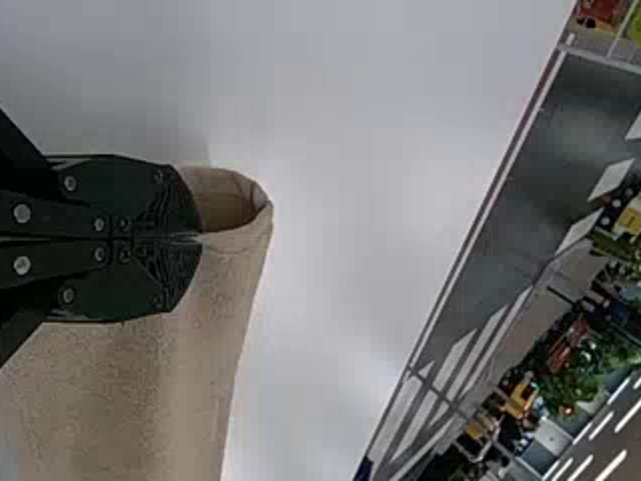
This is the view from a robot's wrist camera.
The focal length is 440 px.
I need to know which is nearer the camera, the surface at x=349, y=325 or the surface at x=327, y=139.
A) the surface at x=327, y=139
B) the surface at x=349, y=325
A
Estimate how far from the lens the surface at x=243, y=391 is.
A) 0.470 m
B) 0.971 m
A
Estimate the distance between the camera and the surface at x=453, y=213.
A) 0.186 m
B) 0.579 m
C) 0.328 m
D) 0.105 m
B
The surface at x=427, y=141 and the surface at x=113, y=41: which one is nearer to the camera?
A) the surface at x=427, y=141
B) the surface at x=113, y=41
B
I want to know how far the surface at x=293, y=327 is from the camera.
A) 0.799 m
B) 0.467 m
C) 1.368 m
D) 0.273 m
B
